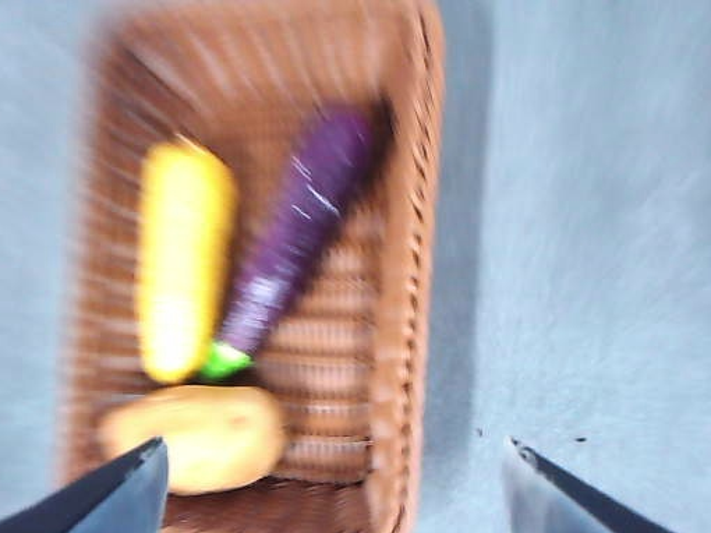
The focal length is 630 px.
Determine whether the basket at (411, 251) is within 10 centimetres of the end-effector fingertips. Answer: No.
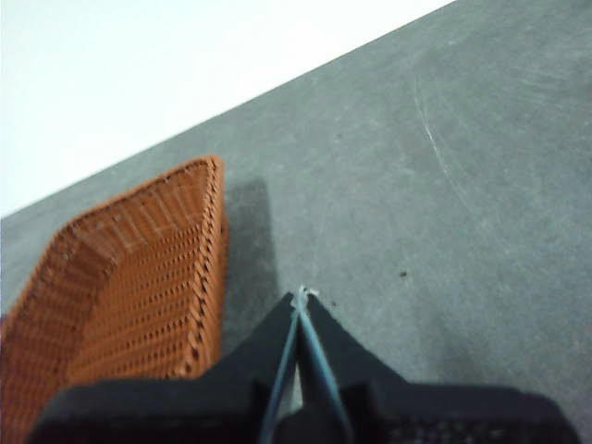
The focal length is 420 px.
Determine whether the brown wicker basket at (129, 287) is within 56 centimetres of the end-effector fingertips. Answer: Yes.
